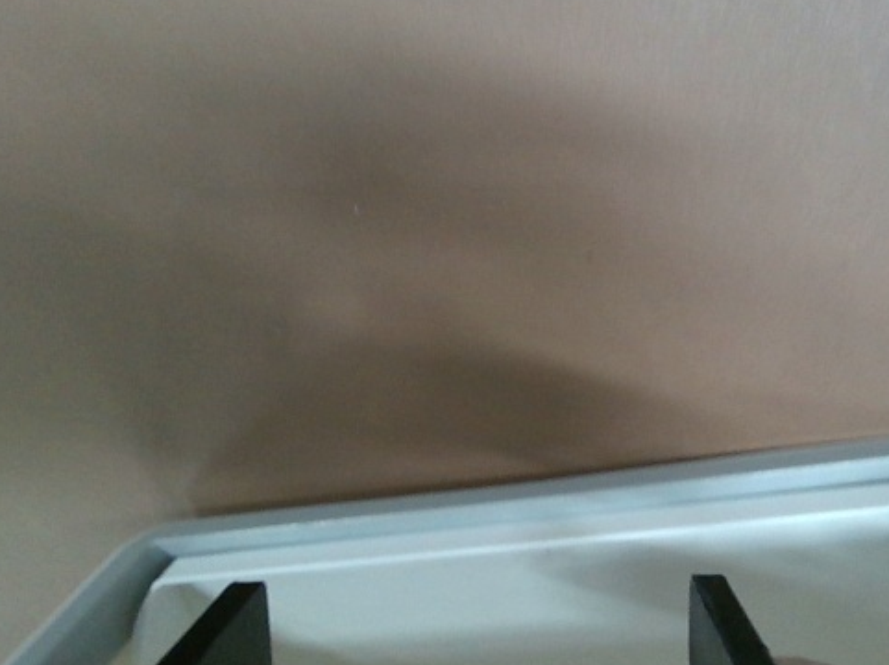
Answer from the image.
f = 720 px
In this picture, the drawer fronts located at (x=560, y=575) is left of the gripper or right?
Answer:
right
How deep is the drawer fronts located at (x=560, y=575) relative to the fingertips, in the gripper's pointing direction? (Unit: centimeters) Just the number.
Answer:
4.6
